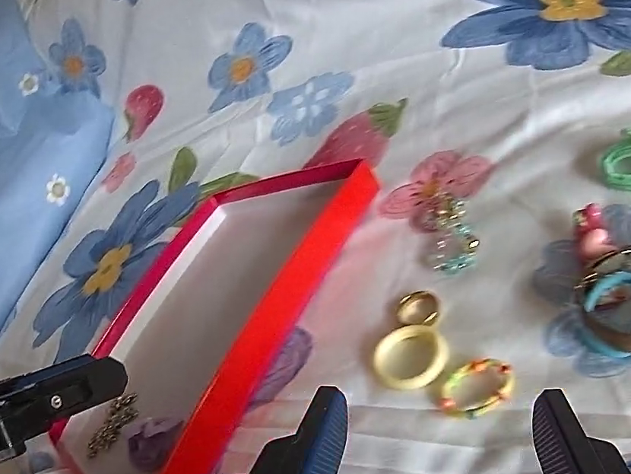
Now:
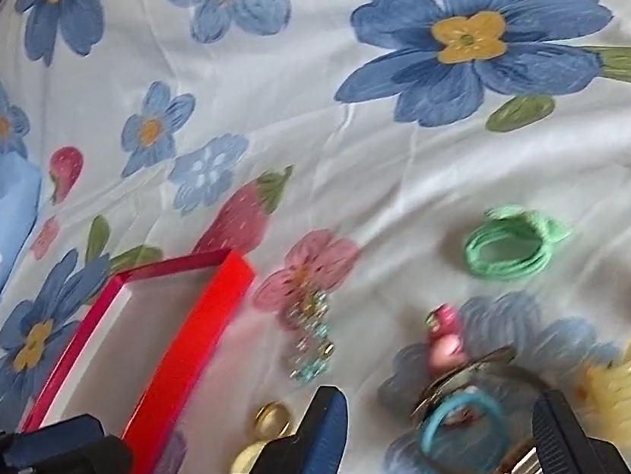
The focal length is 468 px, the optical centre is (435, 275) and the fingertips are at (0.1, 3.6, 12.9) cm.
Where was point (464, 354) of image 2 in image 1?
[611, 245]
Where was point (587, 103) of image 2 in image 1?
out of view
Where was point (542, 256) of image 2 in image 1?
out of view
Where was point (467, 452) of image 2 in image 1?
[623, 326]
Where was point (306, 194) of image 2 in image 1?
[428, 121]
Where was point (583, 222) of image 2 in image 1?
out of view
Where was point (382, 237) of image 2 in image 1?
[514, 155]
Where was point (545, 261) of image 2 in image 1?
out of view
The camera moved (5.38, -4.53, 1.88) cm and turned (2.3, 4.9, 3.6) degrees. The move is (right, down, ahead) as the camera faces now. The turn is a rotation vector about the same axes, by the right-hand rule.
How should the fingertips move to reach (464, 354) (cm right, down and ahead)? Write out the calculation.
In image 1: (611, 245)
Lens distortion: too large to triangulate
Depth by eye ~ 20.8 cm
Right of the camera = (x - centre x) * depth / focal length = (464 - 435) * 20.8 / 468 = 1.3 cm
Down from the camera = (y - centre y) * depth / focal length = (354 - 275) * 20.8 / 468 = 3.5 cm
Offset = (right, down, depth) - fingertips = (1.3, 3.5, 20.8) - (0.1, 3.6, 12.9) = (1.2, -0.1, 7.9) cm
Would the fingertips close on that exact spot? no
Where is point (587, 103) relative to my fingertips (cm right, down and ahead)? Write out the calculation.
In image 1: out of view, so can't triangulate
Depth by eye ~ 31.2 cm
Right of the camera ~ 11.1 cm
Down from the camera ~ -12.6 cm
Offset = (right, down, depth) - fingertips = (11.1, -12.6, 31.2) - (0.1, 3.6, 12.9) = (11.0, -16.2, 18.3) cm
Would the fingertips close on that exact spot? no
